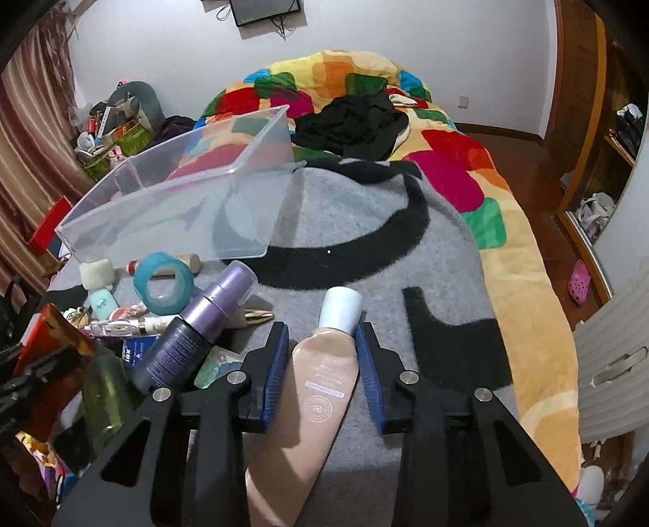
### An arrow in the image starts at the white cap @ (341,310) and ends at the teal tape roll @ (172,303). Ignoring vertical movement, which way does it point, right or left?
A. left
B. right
A

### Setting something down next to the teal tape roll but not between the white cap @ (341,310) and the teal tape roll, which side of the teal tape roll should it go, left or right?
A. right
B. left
B

